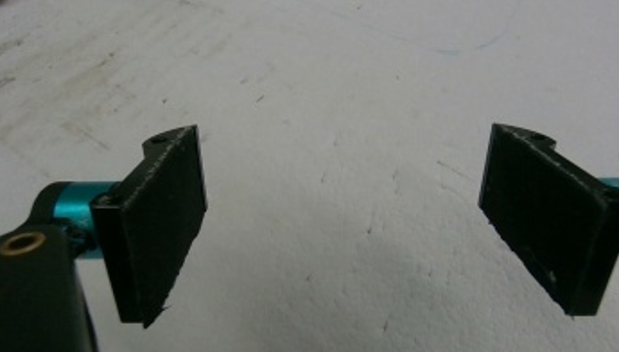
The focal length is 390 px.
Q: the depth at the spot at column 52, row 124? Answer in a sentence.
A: The camera sees the spot at column 52, row 124 at a depth of 17.0 cm.
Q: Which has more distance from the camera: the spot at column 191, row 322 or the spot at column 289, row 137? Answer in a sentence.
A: As for the spot at column 289, row 137 and the spot at column 191, row 322, the farther away is the spot at column 289, row 137.
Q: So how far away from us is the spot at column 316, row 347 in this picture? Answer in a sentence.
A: The range from the camera to the spot at column 316, row 347 is 11.7 cm.
